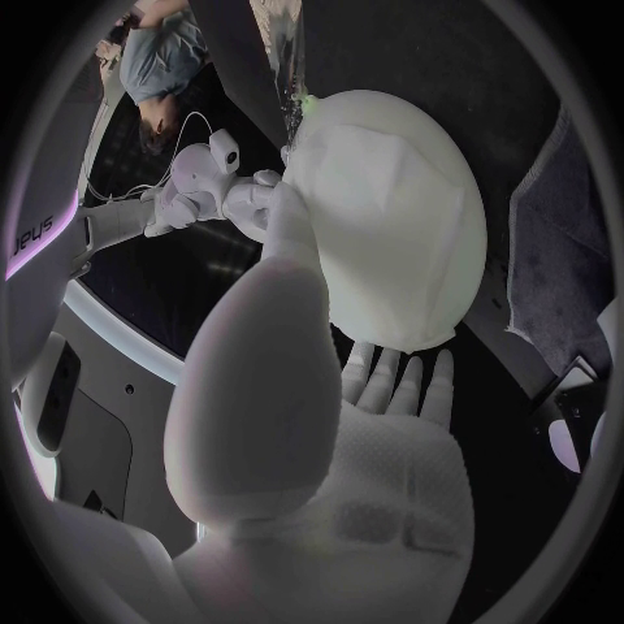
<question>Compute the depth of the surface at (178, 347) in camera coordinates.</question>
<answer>About 1.197 meters.</answer>
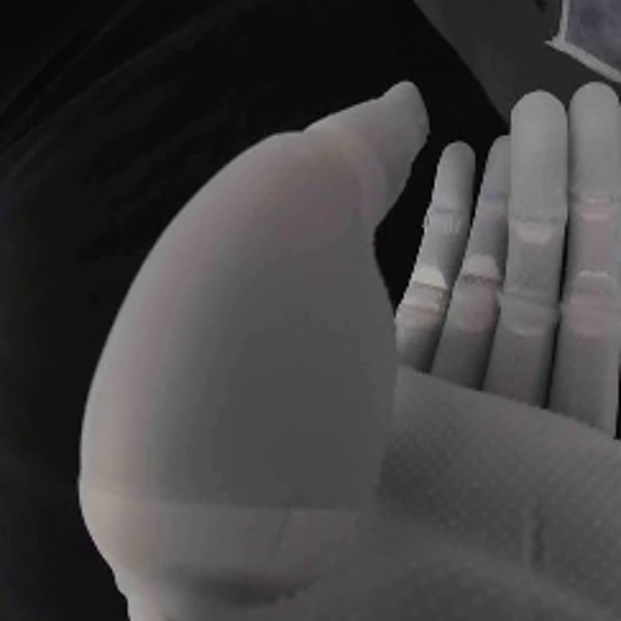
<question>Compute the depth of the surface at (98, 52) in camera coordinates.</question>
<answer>About 0.931 meters.</answer>
